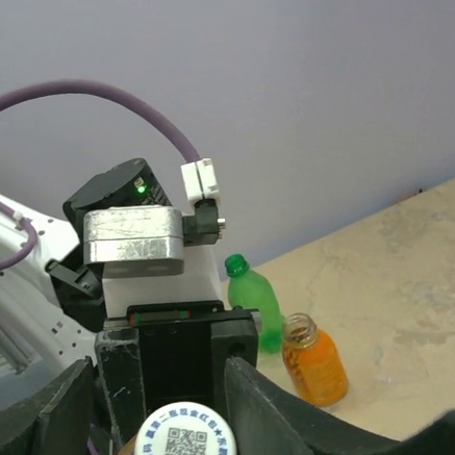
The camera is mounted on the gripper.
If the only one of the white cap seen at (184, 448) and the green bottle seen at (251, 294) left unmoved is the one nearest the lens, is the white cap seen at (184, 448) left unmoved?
Yes.
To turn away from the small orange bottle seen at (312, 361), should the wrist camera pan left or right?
Left.
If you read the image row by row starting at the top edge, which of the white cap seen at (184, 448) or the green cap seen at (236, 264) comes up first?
The green cap.
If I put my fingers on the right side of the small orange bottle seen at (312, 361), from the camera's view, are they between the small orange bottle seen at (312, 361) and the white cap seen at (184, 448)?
No.
